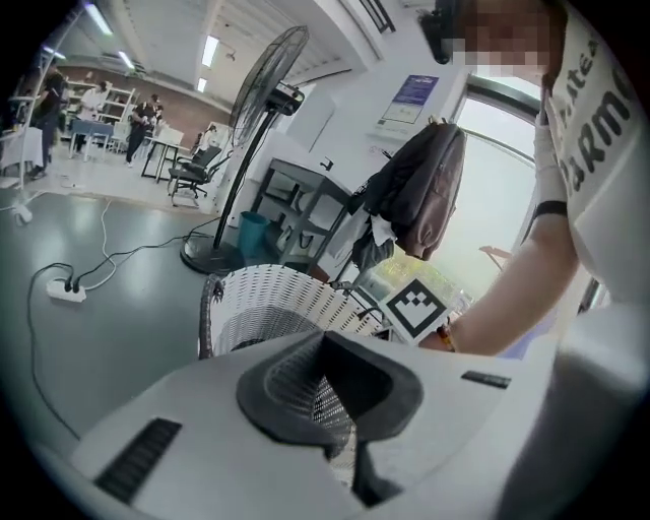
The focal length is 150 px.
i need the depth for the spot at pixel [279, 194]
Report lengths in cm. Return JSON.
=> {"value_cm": 142.5}
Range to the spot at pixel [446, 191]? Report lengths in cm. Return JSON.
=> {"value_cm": 52.3}
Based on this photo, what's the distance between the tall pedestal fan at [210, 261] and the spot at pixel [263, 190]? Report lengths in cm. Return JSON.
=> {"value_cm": 75.7}
